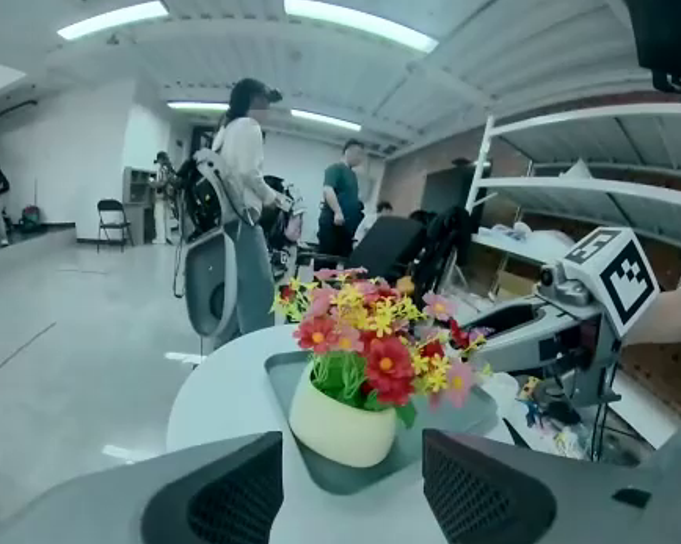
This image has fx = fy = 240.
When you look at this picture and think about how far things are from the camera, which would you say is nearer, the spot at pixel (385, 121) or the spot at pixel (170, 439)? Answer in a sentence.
In the comparison between the spot at pixel (385, 121) and the spot at pixel (170, 439), the closer to the camera is the spot at pixel (170, 439).
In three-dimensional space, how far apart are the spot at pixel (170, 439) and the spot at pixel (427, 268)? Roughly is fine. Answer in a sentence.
distance from the spot at pixel (170, 439) to the spot at pixel (427, 268) is roughly 5 ft
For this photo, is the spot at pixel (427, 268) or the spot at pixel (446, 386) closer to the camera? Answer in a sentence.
Between the spot at pixel (427, 268) and the spot at pixel (446, 386), the one that comes first in depth is the spot at pixel (446, 386).
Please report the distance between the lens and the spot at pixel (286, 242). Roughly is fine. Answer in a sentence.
The spot at pixel (286, 242) is at a depth of 11 ft.
